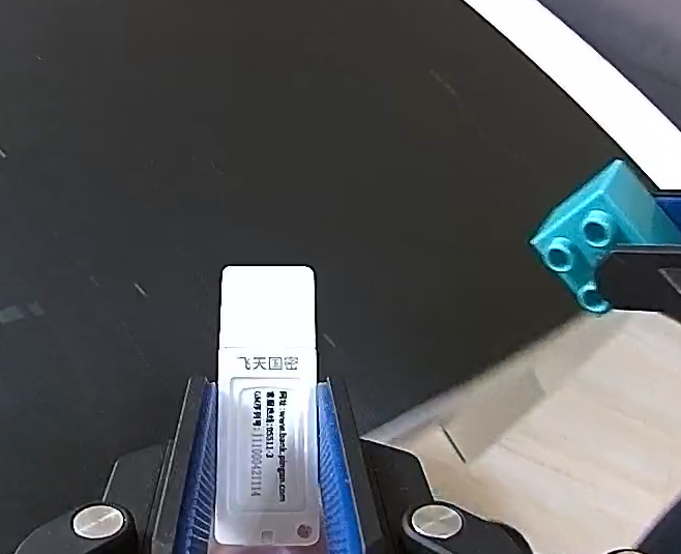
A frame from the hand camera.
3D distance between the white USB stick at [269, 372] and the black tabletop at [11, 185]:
20.3 cm
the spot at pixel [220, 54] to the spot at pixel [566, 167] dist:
21.3 cm
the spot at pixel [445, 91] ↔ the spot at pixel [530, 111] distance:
5.8 cm
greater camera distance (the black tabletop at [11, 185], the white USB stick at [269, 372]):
the black tabletop
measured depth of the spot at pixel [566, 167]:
35.7 cm
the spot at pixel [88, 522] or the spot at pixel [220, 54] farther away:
the spot at pixel [220, 54]
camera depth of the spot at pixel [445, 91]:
37.2 cm
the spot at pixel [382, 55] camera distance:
38.1 cm
